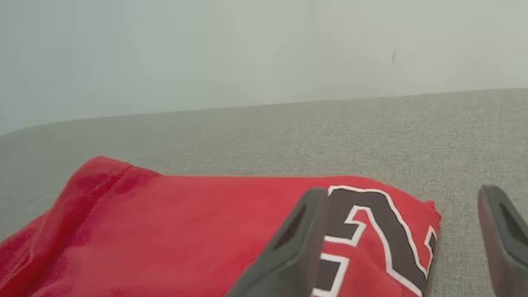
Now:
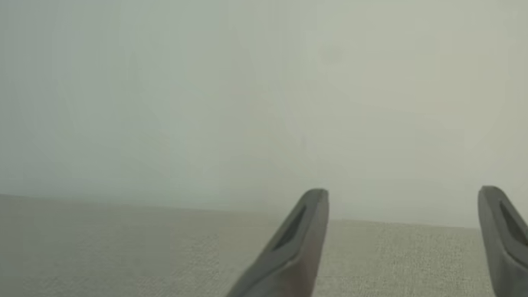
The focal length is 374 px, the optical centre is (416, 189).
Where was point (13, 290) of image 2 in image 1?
[151, 160]
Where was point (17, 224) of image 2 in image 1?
[132, 125]
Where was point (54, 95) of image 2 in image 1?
[128, 25]
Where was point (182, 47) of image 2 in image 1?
out of view
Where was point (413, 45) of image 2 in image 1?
out of view
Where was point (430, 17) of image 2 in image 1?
out of view
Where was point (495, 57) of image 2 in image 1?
out of view
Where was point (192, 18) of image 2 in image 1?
out of view
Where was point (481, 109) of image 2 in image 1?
out of view
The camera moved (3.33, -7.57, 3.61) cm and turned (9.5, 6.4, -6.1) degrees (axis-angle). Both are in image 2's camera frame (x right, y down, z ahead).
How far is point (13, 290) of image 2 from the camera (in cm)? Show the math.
In image 1: (151, 160)
Lens distortion: too large to triangulate
Depth ~ 26.2 cm
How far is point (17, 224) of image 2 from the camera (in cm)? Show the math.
In image 1: (132, 125)
Lens distortion: too large to triangulate
Depth ~ 34.8 cm
